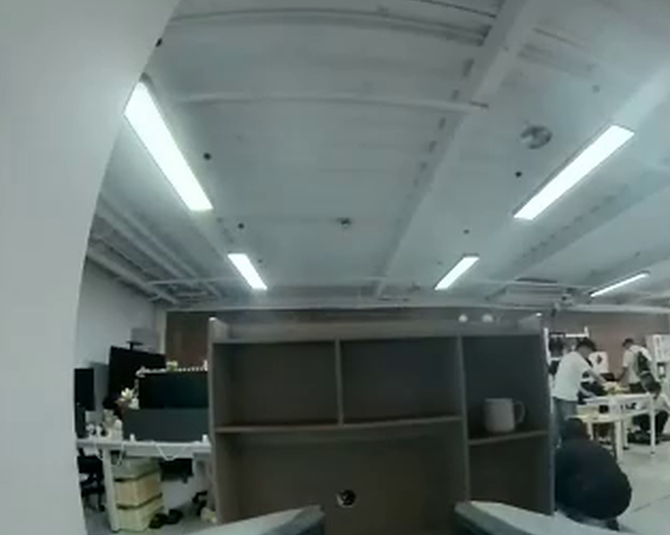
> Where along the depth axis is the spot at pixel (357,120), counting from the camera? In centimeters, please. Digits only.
218.5
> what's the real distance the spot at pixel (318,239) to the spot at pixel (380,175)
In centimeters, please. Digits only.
130.4
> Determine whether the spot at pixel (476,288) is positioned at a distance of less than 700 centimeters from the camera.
yes
